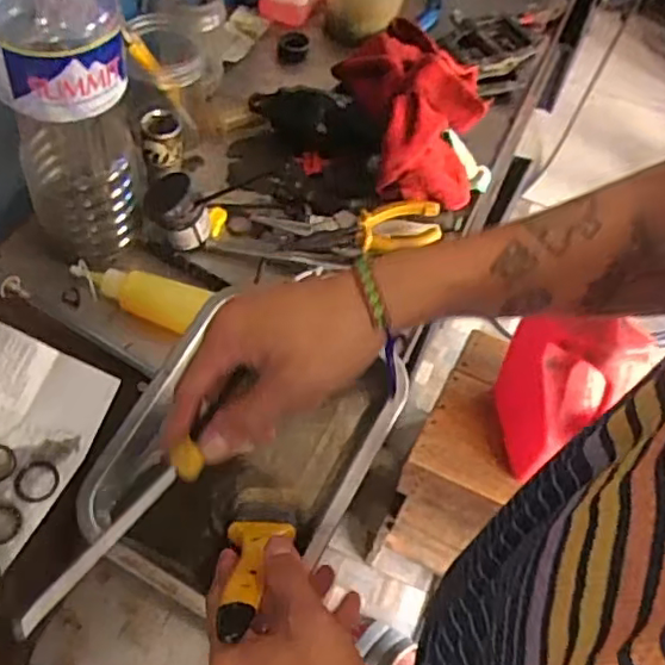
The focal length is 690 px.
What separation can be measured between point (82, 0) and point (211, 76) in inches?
12.01

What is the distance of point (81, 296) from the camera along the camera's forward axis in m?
0.666

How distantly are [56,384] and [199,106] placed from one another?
0.439 metres

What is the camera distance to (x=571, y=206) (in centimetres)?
39.1

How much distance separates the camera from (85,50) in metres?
0.488

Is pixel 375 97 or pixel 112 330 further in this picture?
pixel 375 97

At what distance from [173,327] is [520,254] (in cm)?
37.4

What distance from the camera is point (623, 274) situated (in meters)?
0.396

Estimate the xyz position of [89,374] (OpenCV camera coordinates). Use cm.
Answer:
(-21.1, 3.7, 57.6)

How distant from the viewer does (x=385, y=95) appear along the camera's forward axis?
77.3cm

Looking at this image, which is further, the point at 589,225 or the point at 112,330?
the point at 112,330

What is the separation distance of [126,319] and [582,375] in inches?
26.29

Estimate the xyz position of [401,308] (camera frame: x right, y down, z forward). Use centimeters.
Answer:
(3.4, -1.2, 36.5)

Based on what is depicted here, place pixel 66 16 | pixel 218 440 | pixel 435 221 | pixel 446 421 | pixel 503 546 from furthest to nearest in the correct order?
pixel 446 421, pixel 435 221, pixel 66 16, pixel 503 546, pixel 218 440

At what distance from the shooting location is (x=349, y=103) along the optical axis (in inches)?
30.97

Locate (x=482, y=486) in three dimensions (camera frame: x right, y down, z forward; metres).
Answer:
(0.239, 0.253, 1.134)

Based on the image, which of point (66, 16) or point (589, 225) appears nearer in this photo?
point (589, 225)

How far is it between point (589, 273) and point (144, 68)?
0.515 meters

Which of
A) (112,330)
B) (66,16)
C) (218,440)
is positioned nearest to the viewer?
(218,440)

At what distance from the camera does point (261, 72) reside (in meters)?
0.908

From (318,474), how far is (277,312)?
0.243 meters

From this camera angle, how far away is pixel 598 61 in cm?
237.4

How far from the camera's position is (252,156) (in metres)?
0.807
